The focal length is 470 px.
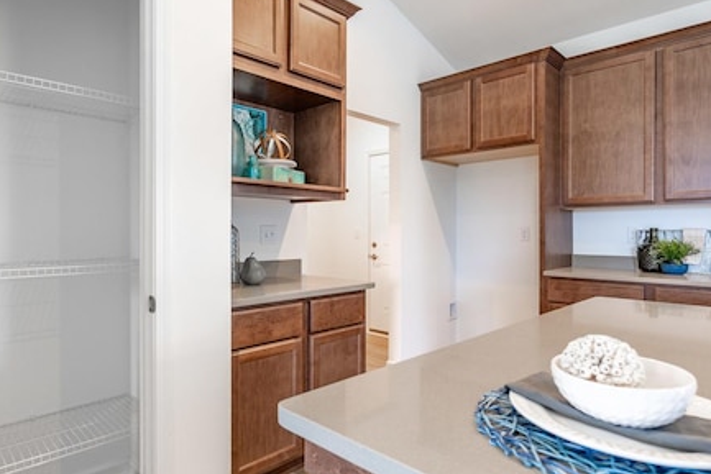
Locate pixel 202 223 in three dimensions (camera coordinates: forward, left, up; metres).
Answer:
(1.65, 0.55, 0.04)

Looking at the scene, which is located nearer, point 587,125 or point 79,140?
point 79,140

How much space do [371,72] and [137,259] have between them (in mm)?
2273

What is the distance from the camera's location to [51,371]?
193cm

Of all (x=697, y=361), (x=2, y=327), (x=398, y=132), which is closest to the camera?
(x=697, y=361)

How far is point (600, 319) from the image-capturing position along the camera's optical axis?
1500 millimetres

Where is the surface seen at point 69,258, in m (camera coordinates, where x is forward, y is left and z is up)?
(2.01, 1.27, -0.10)

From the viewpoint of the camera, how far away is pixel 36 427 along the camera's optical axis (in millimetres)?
1854

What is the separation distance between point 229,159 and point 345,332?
3.58 feet

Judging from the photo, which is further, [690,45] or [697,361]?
[690,45]

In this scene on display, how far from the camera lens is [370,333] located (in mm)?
5166

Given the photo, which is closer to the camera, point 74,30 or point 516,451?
point 516,451

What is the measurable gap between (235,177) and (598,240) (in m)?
2.81

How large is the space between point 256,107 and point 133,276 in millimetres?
1123

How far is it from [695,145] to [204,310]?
300cm

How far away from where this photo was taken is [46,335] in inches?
76.2

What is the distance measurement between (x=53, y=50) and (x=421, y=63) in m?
2.74

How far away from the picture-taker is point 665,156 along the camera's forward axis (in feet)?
10.1

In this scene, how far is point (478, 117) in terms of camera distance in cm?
361

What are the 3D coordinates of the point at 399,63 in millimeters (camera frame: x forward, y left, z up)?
(3775, -330, 1329)

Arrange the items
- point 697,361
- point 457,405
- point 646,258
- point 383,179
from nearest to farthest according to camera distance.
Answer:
point 457,405 → point 697,361 → point 646,258 → point 383,179

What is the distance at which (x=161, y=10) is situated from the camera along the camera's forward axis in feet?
5.10

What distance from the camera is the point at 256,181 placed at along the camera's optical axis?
2.18m
